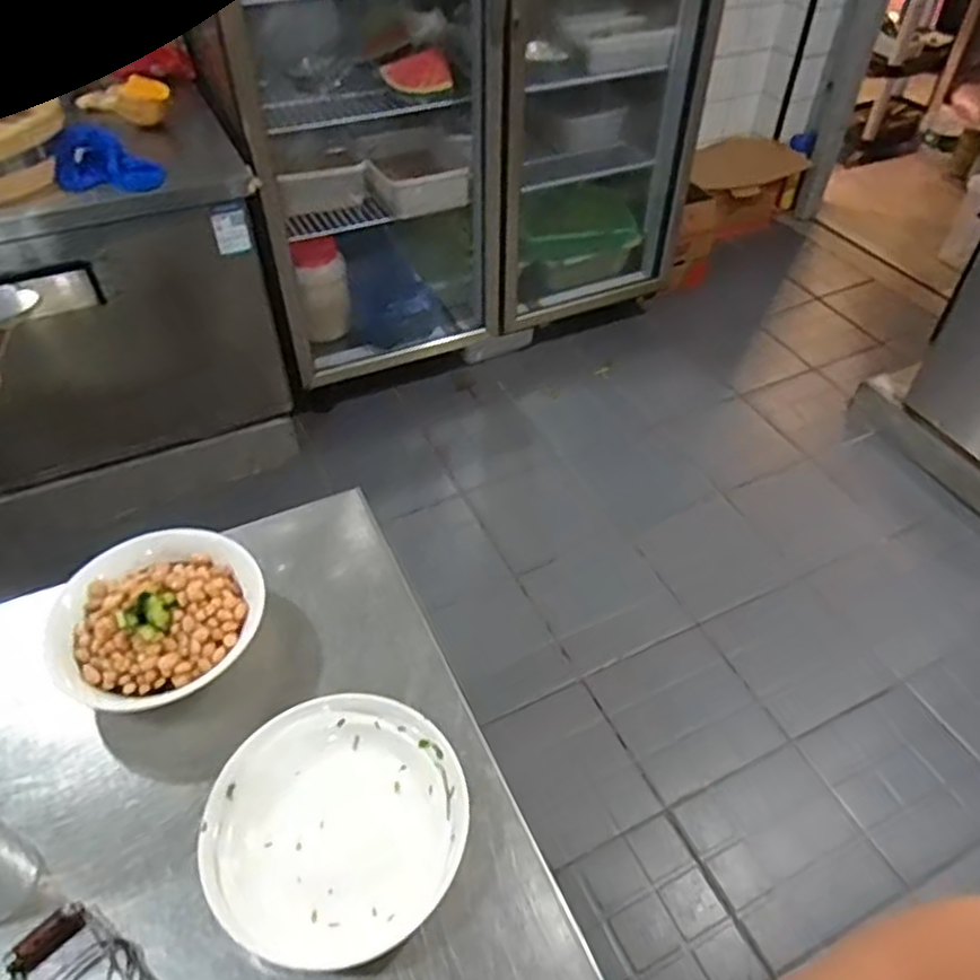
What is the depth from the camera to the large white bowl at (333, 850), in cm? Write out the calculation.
Edge pixels: (332, 693), (332, 973)
True size parallel to the image plane ≈ 21.6 cm
Apparent size = 973 − 693 = 280 px
Focal length ≈ 740 px
Distance from the camera = focal length × true size ÷ apparent size = 740 × 21.6 ÷ 280 = 57.1 cm
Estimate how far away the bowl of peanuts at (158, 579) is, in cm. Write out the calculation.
Edge pixels: (48, 619), (262, 617)
True size parallel to the image plane ≈ 20.0 cm
Apparent size = √((262 − 48)² + (619 − 617)²) = 214 px
Distance from the camera = focal length × true size ÷ apparent size = 740 × 20.0 ÷ 214 = 69.2 cm
